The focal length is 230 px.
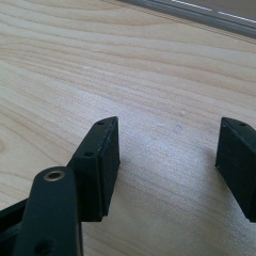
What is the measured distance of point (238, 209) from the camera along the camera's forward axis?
9.6 centimetres

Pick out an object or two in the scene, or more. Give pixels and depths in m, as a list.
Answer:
- bare wooden table (31,80): 0.143 m

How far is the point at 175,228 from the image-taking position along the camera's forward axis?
0.095 meters

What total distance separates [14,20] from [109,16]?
0.222 ft

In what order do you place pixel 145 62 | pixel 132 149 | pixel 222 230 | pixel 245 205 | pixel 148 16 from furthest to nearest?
pixel 148 16, pixel 145 62, pixel 132 149, pixel 222 230, pixel 245 205

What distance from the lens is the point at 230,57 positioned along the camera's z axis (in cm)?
14.0

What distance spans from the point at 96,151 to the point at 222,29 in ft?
0.434

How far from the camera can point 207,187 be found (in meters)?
0.102

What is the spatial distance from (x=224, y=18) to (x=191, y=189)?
0.405ft

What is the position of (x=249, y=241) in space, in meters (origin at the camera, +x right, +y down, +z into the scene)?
(0.050, 0.046, 0.090)

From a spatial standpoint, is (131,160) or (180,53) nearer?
(131,160)

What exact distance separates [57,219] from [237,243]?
0.076 meters

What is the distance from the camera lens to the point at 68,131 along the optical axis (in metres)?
0.123

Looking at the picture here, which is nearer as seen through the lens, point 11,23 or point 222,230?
point 222,230

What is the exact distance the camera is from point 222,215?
9.6cm

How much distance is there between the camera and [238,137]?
0.076 meters

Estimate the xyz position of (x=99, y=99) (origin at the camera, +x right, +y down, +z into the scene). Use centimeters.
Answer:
(-1.5, -1.6, 13.2)

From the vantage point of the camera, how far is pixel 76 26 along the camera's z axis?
16.5cm
